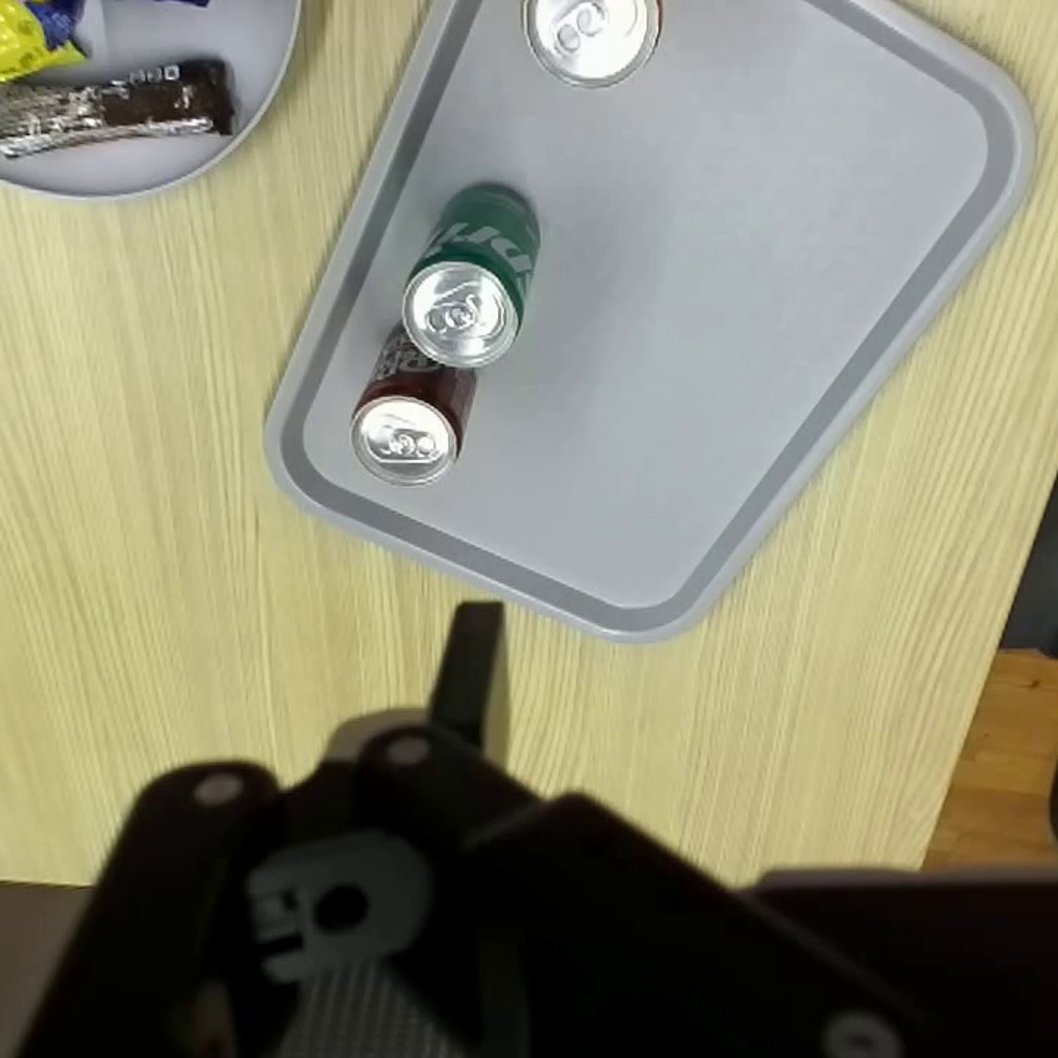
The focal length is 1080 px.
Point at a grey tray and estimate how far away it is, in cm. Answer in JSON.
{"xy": [703, 293], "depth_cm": 59.9}
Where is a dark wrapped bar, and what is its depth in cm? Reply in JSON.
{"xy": [116, 106], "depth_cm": 55.3}
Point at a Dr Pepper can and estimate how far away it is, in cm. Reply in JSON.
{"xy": [407, 429], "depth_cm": 53.2}
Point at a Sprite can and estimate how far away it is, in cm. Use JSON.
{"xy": [462, 301], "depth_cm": 49.7}
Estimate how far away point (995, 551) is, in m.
0.675
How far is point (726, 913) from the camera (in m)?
0.086
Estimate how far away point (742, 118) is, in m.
0.546
